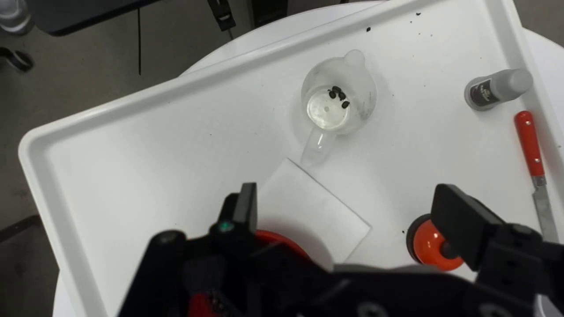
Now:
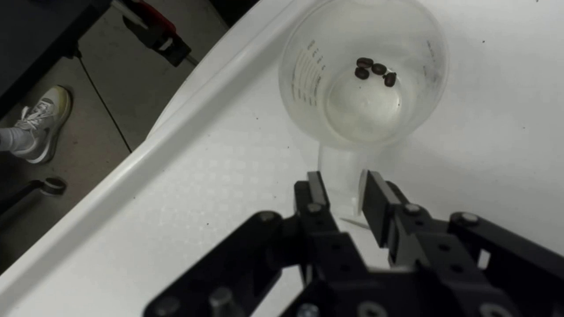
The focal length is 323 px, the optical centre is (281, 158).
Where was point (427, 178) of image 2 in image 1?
[340, 154]
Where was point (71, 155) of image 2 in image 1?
[48, 39]
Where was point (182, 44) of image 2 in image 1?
[232, 20]
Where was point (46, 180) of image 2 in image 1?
[15, 52]
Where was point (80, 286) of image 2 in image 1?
[110, 144]
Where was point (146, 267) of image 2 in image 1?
[160, 147]
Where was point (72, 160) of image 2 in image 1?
[47, 44]
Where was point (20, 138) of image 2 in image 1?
[5, 3]
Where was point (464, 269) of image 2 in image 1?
on the gripper
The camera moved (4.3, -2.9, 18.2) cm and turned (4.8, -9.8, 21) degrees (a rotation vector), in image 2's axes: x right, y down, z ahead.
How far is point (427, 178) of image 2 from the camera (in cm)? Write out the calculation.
Same point in image 1: (340, 154)
Lens distortion: small
Without the rotation = (340, 154) rotated by (-4.8, 9.8, -21) degrees = (398, 149)
Disparity in x = 398 − 427 = -29 px
Pixels from centre = 398 − 281 = 117 px
Depth = (focal length × move right − pixels from centre × move ahead) / disparity = (323 × 4.3 − 117 × 18.2) / (-29) = (1388.9 − 2129.4) / (-29) = -740.5 / (-29) = 25.5 cm
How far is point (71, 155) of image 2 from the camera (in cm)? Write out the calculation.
Same point in image 1: (48, 39)
Lens distortion: small
Without the rotation = (48, 39) rotated by (-4.8, 9.8, -21) degrees = (107, 149)
Disparity in x = 107 − 71 = 36 px
Pixels from centre = 107 − 281 = -174 px
Depth = (focal length × move right − pixels from centre × move ahead) / disparity = (323 × 4.3 − (-174) × 18.2) / 36 = (1388.9 − (-3166.8)) / 36 = 4555.7 / 36 = 126.5 cm
